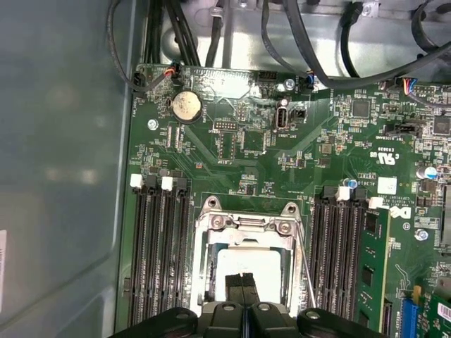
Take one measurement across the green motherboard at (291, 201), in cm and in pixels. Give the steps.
Physical size ≈ 22.6 cm
Opposite edges: (124, 198), (444, 205)
Size in the image = sqrt((444 - 124)^2 + (205 - 198)^2) = 320 px
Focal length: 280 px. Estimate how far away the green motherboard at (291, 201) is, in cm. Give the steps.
Depth = focal length * physical size / size in the image = 280 * 22.6 / 320 = 19.8 cm
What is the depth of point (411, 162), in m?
0.20
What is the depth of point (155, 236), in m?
0.20
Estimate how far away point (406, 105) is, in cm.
19.6
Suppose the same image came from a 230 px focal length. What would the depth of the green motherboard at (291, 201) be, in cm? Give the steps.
Depth = focal length * physical size / size in the image = 230 * 22.6 / 320 = 16.2 cm
